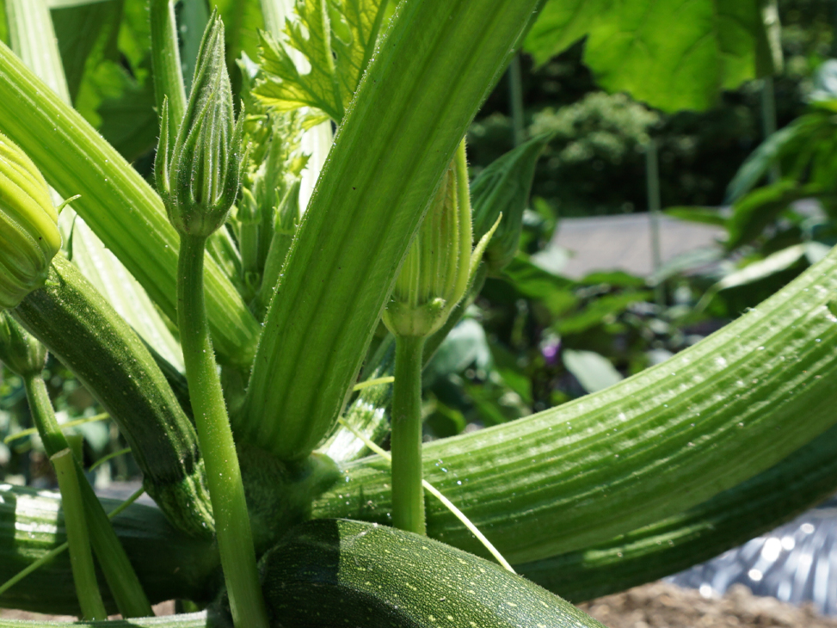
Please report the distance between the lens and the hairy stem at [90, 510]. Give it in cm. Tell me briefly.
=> Somewhere near 43 cm.
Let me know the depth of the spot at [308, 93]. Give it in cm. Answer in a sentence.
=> The spot at [308, 93] sits about 43 cm away.
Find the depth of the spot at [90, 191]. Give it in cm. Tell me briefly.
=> Depth: 43 cm.
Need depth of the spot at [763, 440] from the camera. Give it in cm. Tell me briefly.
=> Roughly 43 cm.
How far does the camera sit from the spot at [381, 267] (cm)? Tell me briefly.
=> About 38 cm.
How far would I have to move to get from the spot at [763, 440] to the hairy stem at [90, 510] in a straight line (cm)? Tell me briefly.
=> Somewhere around 18 cm.
